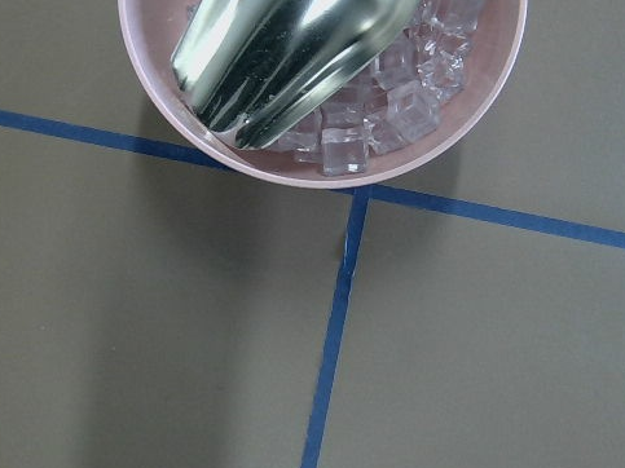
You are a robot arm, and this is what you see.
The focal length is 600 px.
**Question:** What's the length of the vector from the spot at 262,105 to the spot at 582,9 in millimetres? No need to be exact.
**Answer:** From the spot at 262,105 to the spot at 582,9 it is 232 mm.

**Question:** What's the camera depth reading for the spot at 582,9 in millimetres? No need to be exact.
**Answer:** From the look of it, the spot at 582,9 is 394 mm from the camera.

**Question:** the depth at the spot at 152,118 in millimetres? No need to be exact.
**Answer:** Seen from the camera, the spot at 152,118 lies at a depth of 381 mm.

**Question:** What's the distance from my viewpoint to the spot at 262,105 in millimetres? No need to be exact.
**Answer:** The range from the camera to the spot at 262,105 is 317 mm.

**Question:** The spot at 471,122 nearer to the lens than the spot at 38,119? Answer yes or no.
**Answer:** Yes.

**Question:** What's the camera's distance to the spot at 392,105 in millimetres? No need to be exact.
**Answer:** The spot at 392,105 appears at a camera distance of 337 mm.

